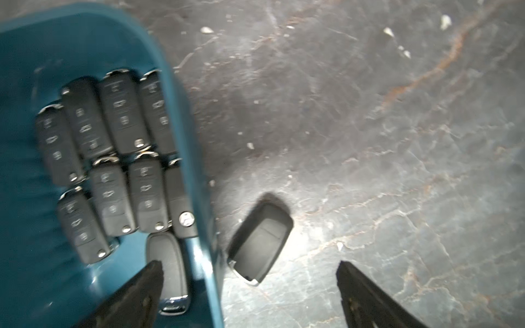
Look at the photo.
Query: Which way — right or left — should the gripper move to back off from the black car key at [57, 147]?
Result: right
Query: Would the fob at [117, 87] have to move left to line up with the gripper? Reply YES or NO.
Result: NO
Query: Looking at the picture, is the black car key down or up from the fob? Just say which.
Result: down
